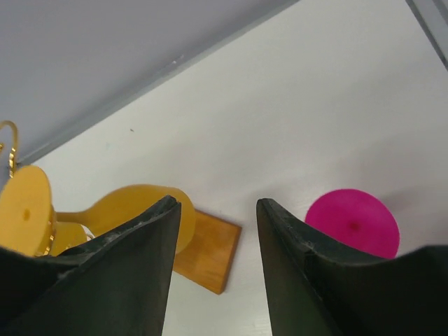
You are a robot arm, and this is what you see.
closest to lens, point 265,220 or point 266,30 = Point 265,220
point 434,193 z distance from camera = 37.5 centimeters
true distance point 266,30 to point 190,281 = 51.0 centimeters
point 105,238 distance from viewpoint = 8.3 centimeters
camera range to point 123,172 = 64.7 centimeters
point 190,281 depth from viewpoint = 52.0 centimeters
